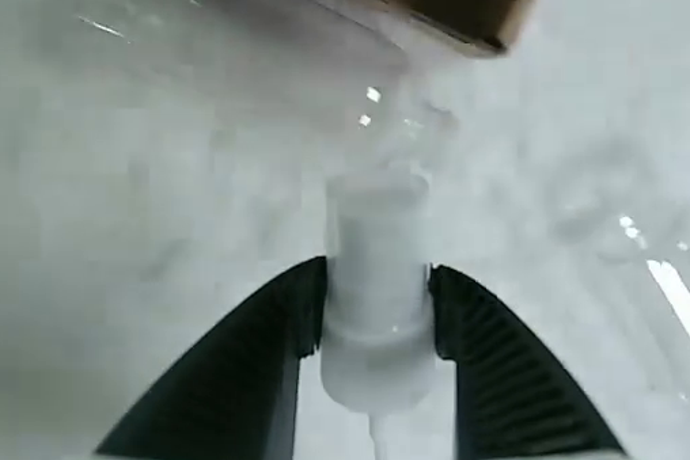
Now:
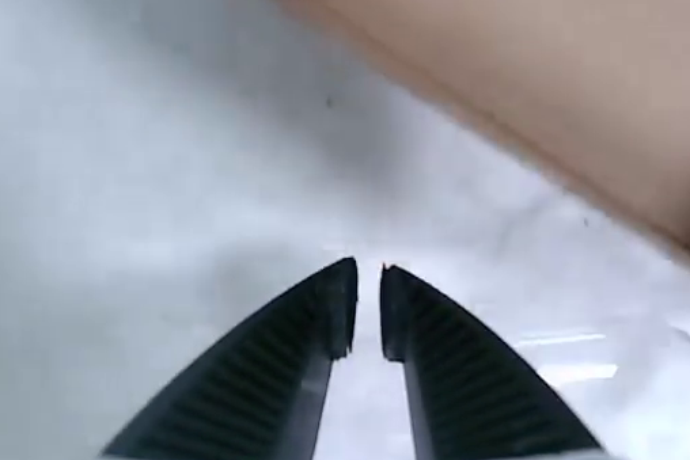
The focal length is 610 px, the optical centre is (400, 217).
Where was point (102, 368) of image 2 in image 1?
[31, 172]
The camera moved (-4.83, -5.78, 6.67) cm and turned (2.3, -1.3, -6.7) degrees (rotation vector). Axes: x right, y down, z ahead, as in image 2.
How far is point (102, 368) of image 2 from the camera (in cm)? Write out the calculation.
Same point in image 1: (31, 172)
Lens distortion: small
Corrected for the turn = (31, 172) rotated by (-2.3, 1.3, 6.7) degrees = (57, 156)
Disparity in y = 156 − 368 = -212 px
Pixels from centre = 156 − 217 = -61 px
Depth = (focal length × move down − pixels from centre × move ahead) ÷ disparity = (610 × (-5.78) − (-61) × 6.67) ÷ (-212) = (-3525.8 − (-406.87)) ÷ (-212) = -3118.93 ÷ (-212) = 14.7 cm
